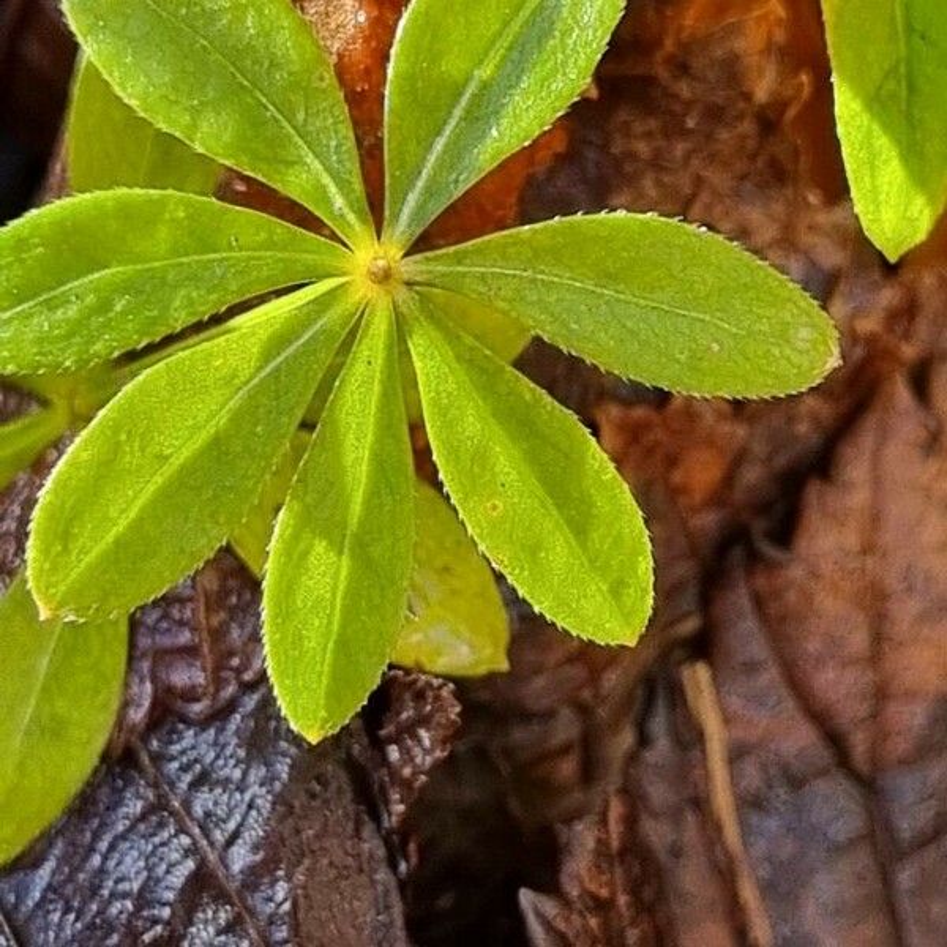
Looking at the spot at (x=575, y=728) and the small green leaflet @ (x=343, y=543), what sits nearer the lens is the small green leaflet @ (x=343, y=543).
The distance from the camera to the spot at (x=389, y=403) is 15.5 cm.
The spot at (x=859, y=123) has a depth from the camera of 16.0 cm.
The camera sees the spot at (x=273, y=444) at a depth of 15.3 cm.
